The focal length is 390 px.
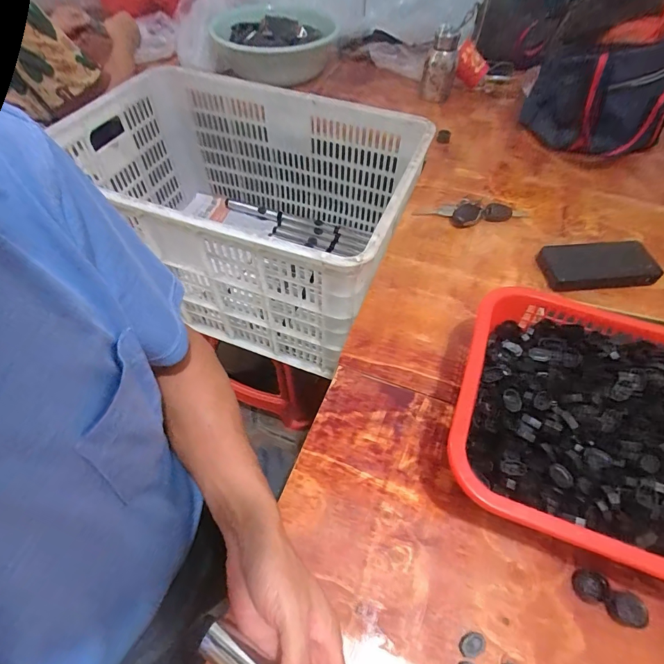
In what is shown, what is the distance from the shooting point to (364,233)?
3.028 feet

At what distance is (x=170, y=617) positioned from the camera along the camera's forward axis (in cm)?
42.0

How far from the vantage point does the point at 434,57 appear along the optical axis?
31.10 inches

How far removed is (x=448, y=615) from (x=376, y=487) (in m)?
0.12

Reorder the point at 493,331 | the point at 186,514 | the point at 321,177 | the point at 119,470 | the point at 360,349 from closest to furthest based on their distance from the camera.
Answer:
the point at 119,470
the point at 186,514
the point at 493,331
the point at 360,349
the point at 321,177

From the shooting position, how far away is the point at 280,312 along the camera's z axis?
24.77 inches

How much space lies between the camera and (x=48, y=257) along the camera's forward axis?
23.3 cm

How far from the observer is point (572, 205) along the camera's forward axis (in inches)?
25.98

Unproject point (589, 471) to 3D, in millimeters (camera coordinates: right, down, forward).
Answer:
(221, 119, 335)

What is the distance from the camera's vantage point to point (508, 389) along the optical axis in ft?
1.26

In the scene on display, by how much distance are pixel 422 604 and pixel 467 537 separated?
7.5cm

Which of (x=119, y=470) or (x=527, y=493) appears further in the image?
(x=527, y=493)

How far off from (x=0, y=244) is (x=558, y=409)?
1.426 feet

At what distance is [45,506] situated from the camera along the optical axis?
8.83 inches

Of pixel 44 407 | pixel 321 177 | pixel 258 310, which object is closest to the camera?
pixel 44 407

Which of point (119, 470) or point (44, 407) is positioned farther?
point (119, 470)

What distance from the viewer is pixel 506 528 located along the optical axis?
0.39 m

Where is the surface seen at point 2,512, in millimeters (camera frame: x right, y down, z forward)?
(-170, 93, 202)

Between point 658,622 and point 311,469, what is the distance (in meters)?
0.33

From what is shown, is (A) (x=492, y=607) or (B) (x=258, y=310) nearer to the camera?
(A) (x=492, y=607)

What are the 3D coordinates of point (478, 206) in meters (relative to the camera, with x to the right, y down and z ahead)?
(0.238, -0.204, 0.634)

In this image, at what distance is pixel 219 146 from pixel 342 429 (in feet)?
2.46

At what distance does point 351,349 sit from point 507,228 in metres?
0.34
